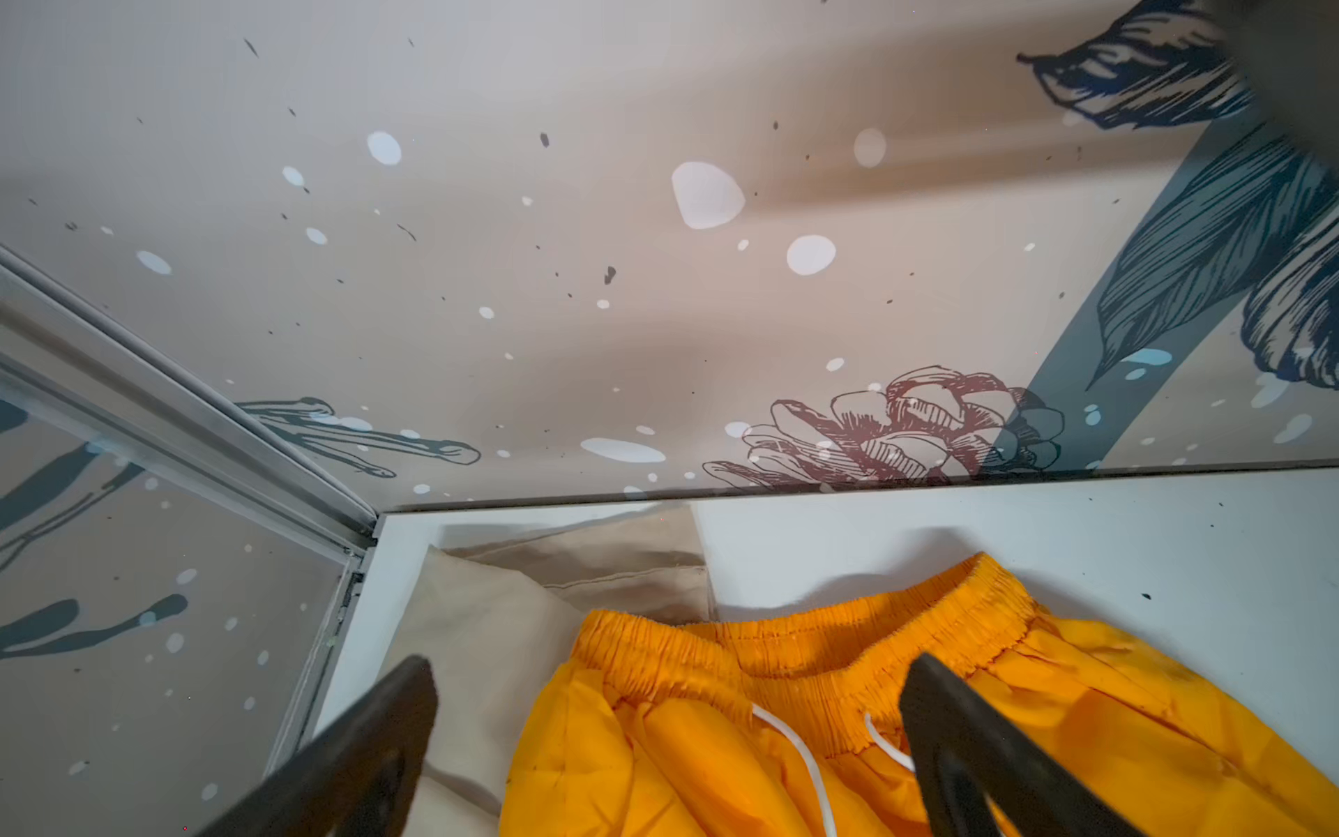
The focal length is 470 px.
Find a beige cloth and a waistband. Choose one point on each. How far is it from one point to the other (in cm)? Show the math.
Beige cloth: at (499, 605), depth ≈ 30.7 cm
Waistband: at (820, 667), depth ≈ 30.3 cm
Difference in the image plane ≈ 21.1 cm
Depth difference = 30.7 − 30.3 = 0.4 cm
Straight-line distance = √(difference in the image plane² + depth difference²) = √(21.1² + 0.4²) = 21.1 cm
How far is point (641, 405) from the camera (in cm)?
32.5
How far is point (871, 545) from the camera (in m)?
0.350
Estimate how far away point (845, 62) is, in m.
0.171
